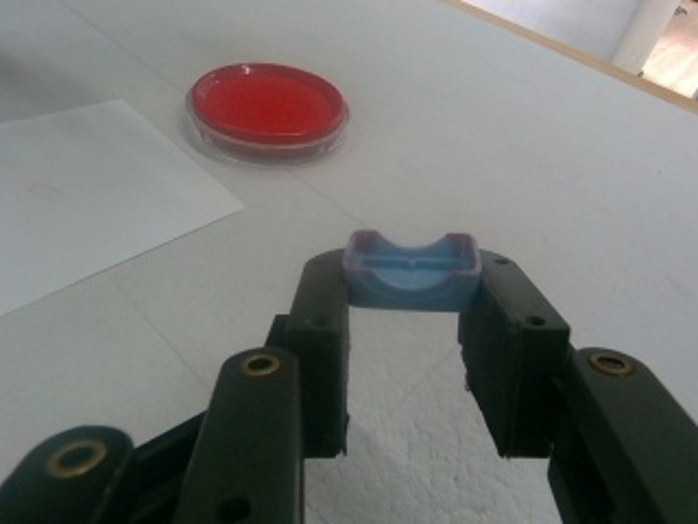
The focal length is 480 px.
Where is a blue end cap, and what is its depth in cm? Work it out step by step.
Position in the image: (424, 278)
Edge pixels: (343, 268), (478, 274)
Size in the image = √((478 − 343)² + (274 − 268)²) = 135 px
Physical size ≈ 2.3 cm
Distance from the camera = focal length × physical size / size in the image = 480 × 2.3 / 135 = 8.2 cm
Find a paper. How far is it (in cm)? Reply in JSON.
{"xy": [46, 195], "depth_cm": 18.4}
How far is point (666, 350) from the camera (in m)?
0.179
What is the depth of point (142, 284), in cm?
16.2
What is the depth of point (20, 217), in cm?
17.4
